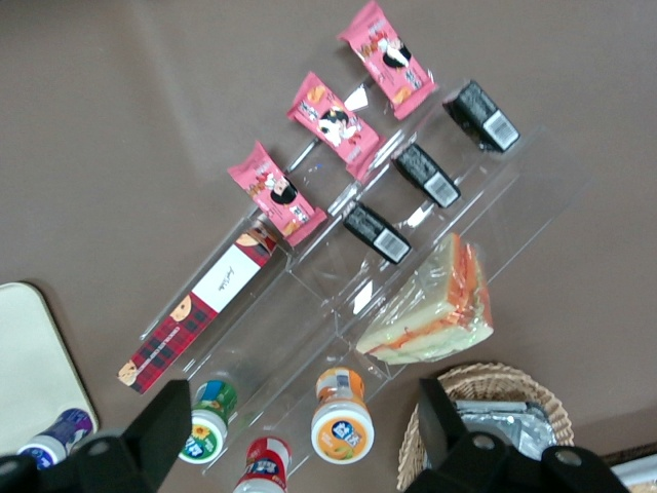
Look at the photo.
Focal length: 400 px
Q: how much do we shift the wrist sideways to center the fingers on the sandwich
[mm]
A: 89 mm right
Q: Would a 62 mm advance of the TCP along its approach vector fall short of the sandwich? Write 1 for yes and 0 for no.
A: 1
